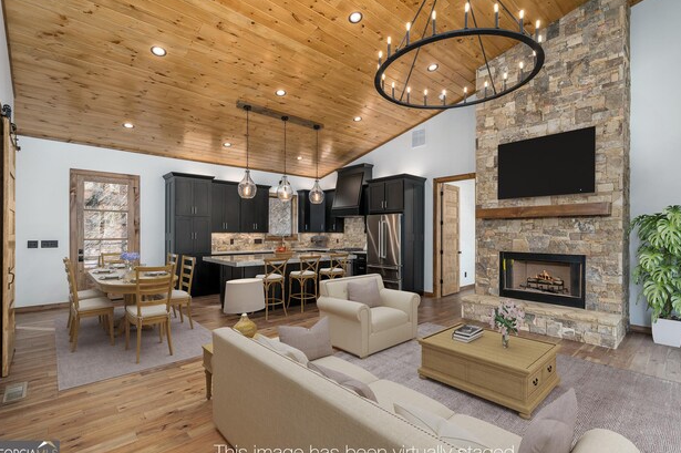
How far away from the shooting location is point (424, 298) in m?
6.76

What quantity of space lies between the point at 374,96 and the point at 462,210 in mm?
3616

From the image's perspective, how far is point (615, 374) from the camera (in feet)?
10.3

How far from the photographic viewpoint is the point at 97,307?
3902 mm

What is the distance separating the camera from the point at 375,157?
809 cm

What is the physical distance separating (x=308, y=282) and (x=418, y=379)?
3.48 m

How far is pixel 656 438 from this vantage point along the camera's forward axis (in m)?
2.19

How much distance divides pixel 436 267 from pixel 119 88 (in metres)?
6.21

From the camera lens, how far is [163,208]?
276 inches

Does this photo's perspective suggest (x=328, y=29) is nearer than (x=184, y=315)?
Yes

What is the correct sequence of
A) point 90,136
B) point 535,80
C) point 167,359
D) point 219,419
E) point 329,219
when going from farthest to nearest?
point 329,219
point 90,136
point 535,80
point 167,359
point 219,419

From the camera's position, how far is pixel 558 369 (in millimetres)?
3289

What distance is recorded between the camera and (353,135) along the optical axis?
7.16 meters

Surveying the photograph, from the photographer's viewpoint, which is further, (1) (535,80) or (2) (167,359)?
(1) (535,80)

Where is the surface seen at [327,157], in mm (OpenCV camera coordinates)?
(-327, -1717, 8199)

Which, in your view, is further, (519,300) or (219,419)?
(519,300)

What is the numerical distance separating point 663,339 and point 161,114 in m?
7.70

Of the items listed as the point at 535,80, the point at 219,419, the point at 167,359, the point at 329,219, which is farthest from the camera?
the point at 329,219

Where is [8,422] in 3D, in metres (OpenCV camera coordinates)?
(-2.42, 1.43, 2.41)

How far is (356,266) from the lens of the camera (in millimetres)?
7758

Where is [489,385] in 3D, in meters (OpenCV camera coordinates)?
(1.20, 1.28, 2.61)

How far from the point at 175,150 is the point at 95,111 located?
174 centimetres

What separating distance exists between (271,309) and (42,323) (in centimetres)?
332
